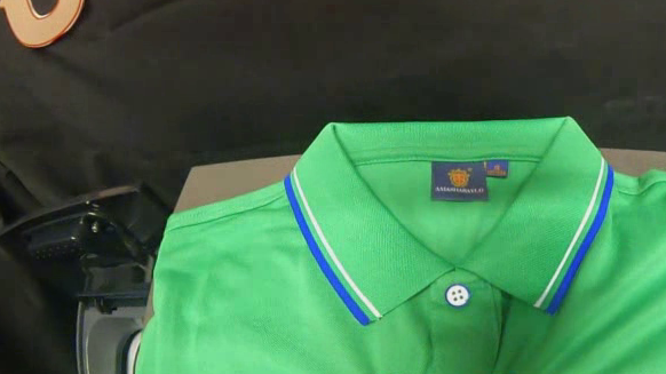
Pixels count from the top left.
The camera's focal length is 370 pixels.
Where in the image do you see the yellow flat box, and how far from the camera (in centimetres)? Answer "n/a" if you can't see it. n/a
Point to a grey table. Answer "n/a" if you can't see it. column 219, row 178
